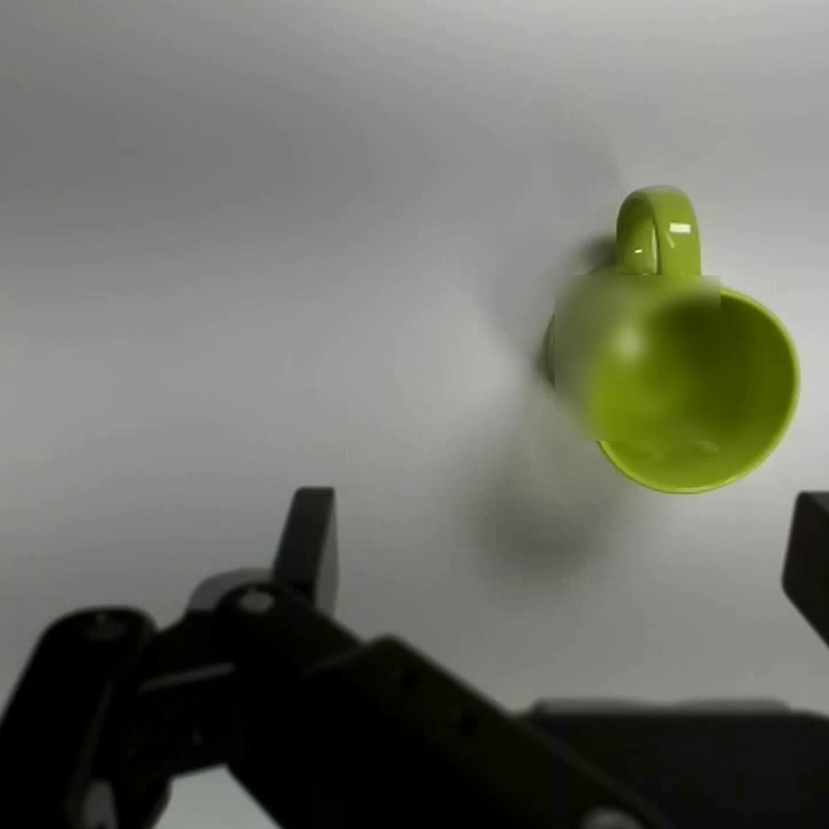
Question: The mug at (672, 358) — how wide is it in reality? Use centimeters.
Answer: ~8.0 centimeters

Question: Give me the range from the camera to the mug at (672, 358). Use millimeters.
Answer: ~424 millimeters

